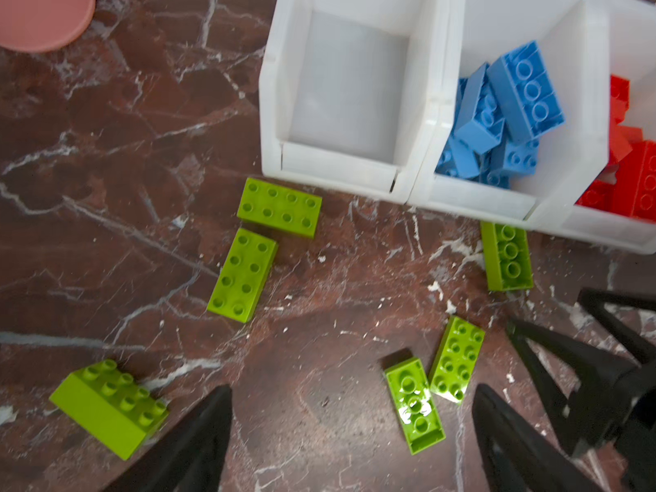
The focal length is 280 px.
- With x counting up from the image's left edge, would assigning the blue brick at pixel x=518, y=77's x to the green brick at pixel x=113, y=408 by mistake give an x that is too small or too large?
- too large
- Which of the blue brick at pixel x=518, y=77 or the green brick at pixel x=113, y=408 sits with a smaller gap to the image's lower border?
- the green brick
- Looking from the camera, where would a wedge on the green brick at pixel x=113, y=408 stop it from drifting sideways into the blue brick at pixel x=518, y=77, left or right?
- right
